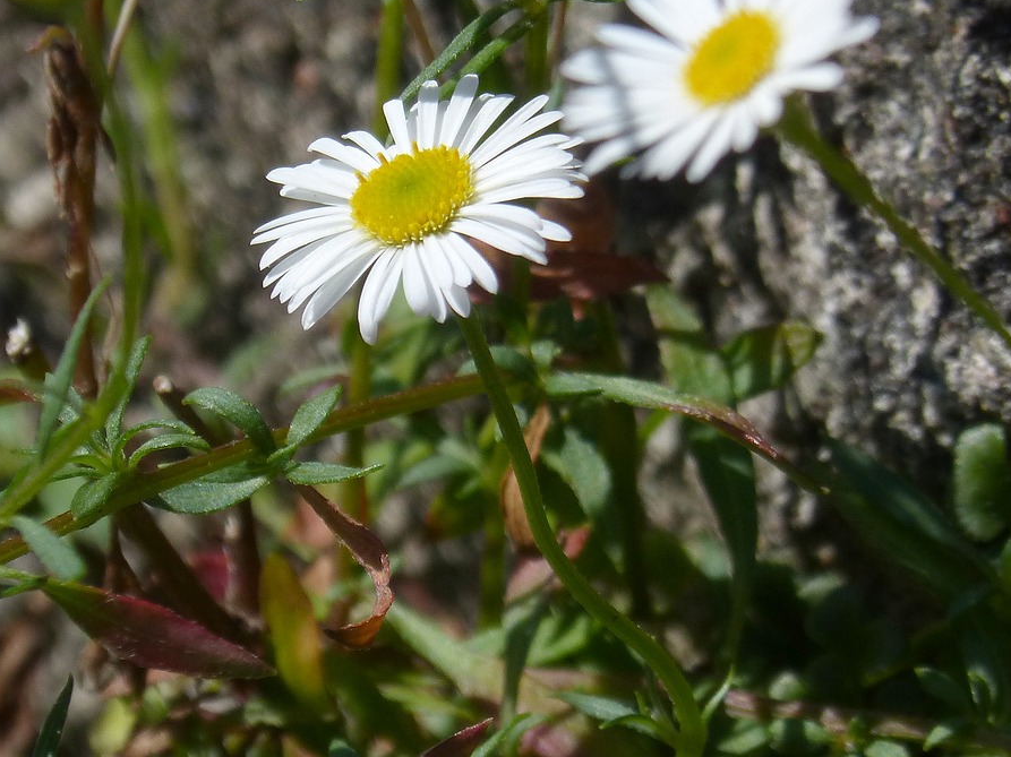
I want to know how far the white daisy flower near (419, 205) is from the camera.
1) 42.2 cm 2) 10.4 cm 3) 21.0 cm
2) 10.4 cm
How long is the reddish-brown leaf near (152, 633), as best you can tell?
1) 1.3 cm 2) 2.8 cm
1) 1.3 cm
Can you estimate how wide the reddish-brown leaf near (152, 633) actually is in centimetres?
0.4 cm
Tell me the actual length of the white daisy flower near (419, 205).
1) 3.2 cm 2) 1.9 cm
2) 1.9 cm
